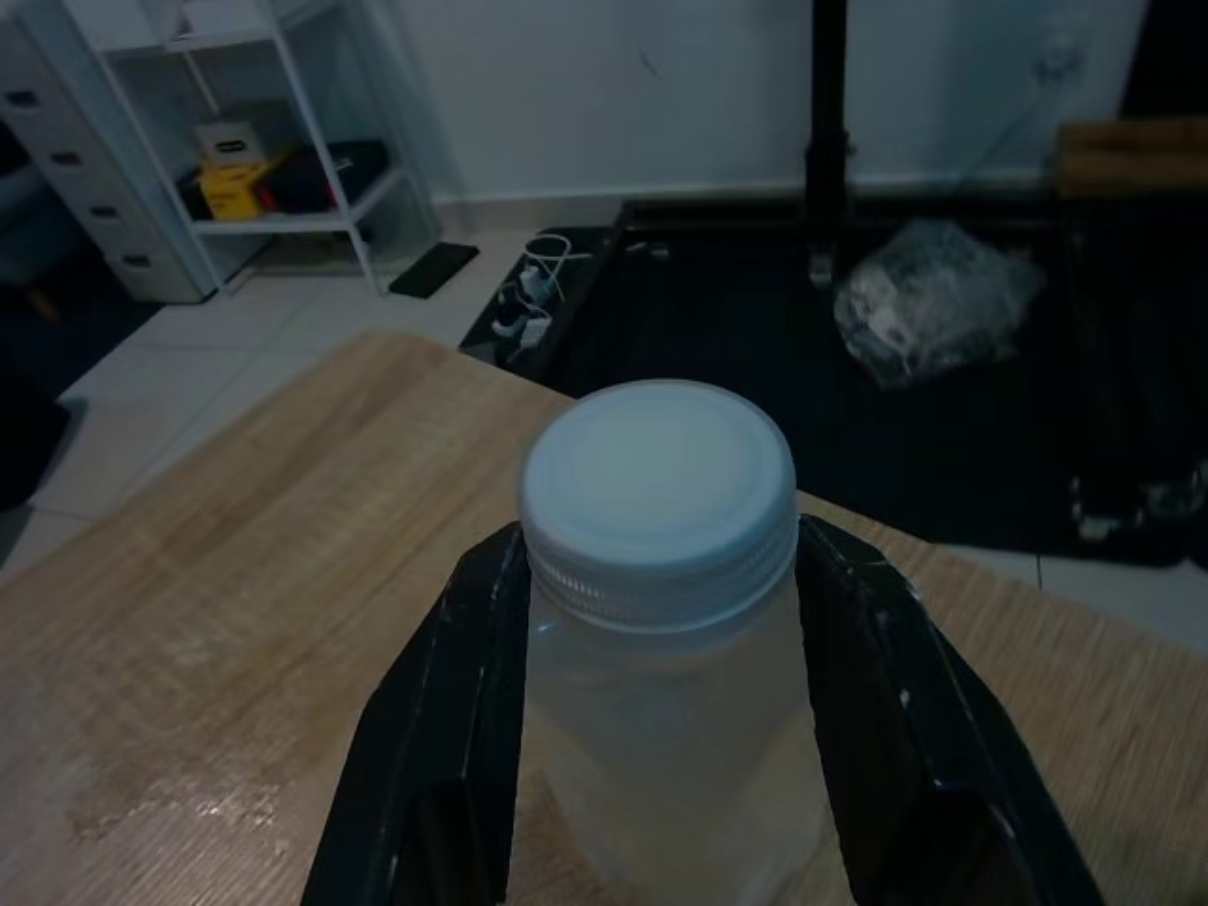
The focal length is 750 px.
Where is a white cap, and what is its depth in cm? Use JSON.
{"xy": [655, 491], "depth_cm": 9.3}
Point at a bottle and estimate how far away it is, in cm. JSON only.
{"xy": [669, 693], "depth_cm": 10.1}
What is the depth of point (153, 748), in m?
0.253
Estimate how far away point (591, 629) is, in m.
0.094
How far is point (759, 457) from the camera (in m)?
0.094
